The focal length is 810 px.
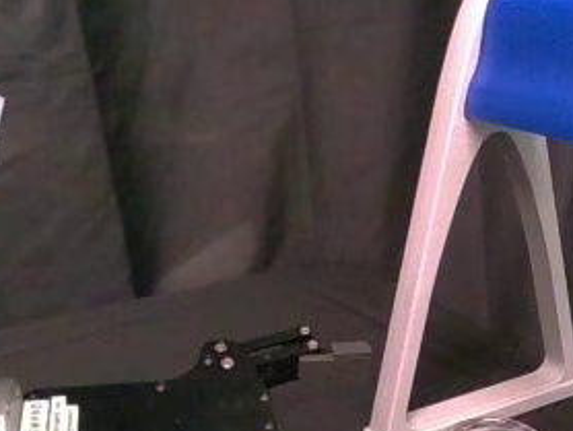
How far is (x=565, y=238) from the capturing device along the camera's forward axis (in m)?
0.868

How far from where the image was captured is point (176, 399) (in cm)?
33.8

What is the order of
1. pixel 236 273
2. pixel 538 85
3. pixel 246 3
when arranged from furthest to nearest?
pixel 236 273, pixel 246 3, pixel 538 85

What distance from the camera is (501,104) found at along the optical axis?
0.423m

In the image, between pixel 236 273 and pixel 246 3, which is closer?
pixel 246 3

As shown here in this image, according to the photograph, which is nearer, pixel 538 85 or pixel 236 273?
pixel 538 85

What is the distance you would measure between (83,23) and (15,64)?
0.063m

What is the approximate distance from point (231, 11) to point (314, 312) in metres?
0.269

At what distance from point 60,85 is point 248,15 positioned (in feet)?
0.555

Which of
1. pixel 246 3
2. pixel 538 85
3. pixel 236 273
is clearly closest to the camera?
pixel 538 85

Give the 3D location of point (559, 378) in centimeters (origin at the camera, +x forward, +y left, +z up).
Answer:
(54.9, -19.3, -11.5)

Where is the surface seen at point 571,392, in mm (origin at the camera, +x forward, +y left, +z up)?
(553, -204, -127)

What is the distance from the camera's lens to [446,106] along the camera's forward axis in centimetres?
45.4

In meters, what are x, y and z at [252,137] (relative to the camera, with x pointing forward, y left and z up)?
(0.775, 0.029, 0.070)

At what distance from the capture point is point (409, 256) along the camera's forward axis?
48.3cm

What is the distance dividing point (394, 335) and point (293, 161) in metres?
0.331

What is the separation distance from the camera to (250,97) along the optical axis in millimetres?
764

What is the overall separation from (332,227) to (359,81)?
0.146 meters

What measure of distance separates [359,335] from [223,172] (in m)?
0.210

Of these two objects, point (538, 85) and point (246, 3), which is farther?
point (246, 3)

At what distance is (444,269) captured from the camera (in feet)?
2.909

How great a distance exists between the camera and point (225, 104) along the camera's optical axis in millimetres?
757

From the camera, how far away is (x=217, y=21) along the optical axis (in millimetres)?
736
